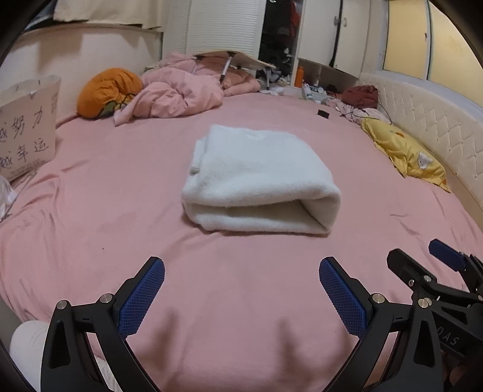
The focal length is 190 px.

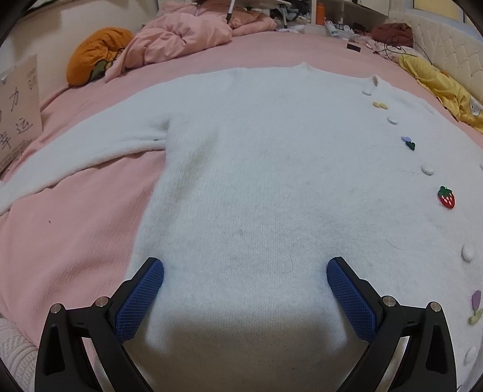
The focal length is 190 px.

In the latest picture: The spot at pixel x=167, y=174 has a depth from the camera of 124 mm.
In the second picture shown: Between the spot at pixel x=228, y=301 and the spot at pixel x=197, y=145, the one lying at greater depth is the spot at pixel x=197, y=145.
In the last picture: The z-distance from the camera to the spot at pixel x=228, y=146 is 148 mm.
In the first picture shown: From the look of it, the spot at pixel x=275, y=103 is 981 mm from the camera.
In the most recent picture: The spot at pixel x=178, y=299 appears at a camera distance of 83 mm.
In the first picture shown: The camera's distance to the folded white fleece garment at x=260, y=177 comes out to 236 mm.
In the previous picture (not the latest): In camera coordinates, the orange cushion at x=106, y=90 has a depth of 516 mm.
